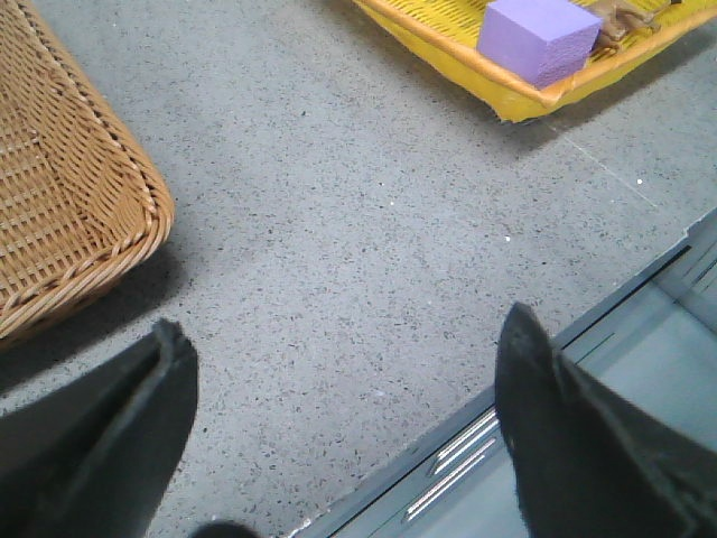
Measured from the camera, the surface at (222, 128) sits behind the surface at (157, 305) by 9.3 centimeters.
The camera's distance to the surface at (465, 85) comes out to 40.7 centimeters.
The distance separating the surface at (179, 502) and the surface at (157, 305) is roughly 11.0 centimeters.
